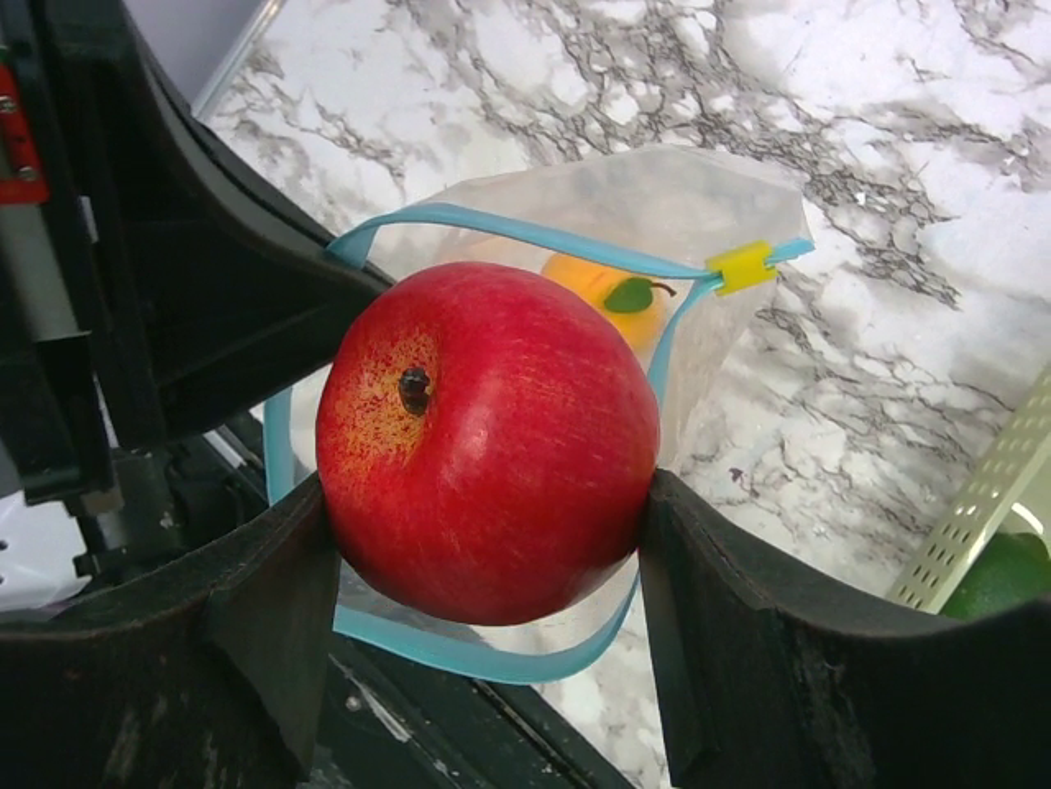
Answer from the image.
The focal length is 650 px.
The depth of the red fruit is 11.2 cm.
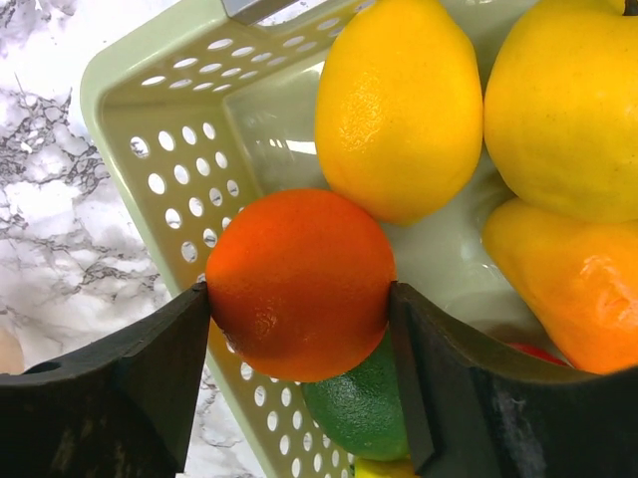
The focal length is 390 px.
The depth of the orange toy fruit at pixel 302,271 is 12.5 cm.
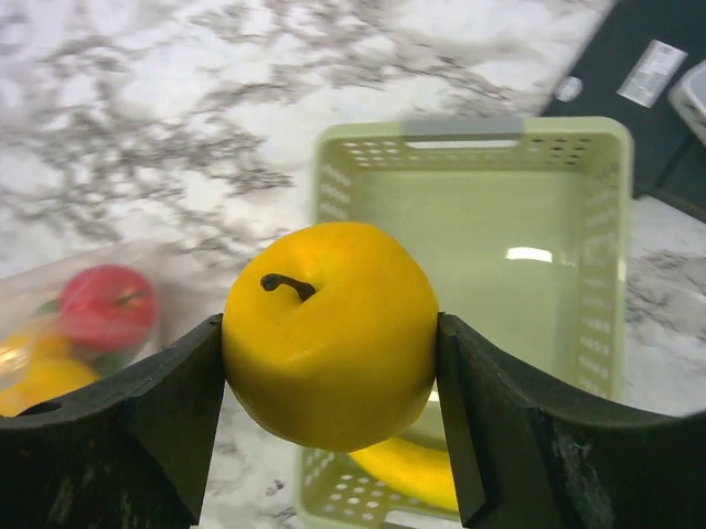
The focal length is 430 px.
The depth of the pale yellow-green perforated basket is 36.0 cm.
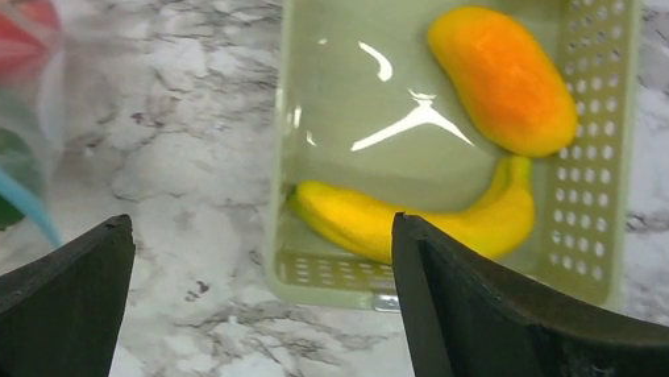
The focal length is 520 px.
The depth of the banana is 32.2 cm.
